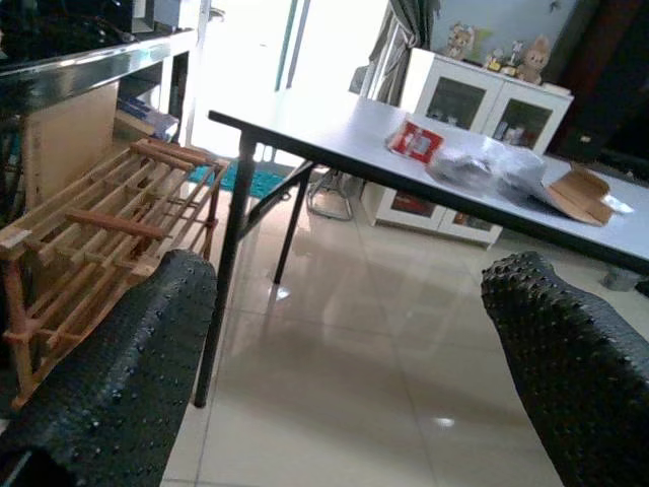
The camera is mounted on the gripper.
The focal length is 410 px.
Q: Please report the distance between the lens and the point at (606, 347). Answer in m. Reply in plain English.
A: Its depth is about 0.065 meters.
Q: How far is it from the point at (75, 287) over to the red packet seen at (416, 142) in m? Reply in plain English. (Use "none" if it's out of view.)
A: It comes to 0.653 meters.
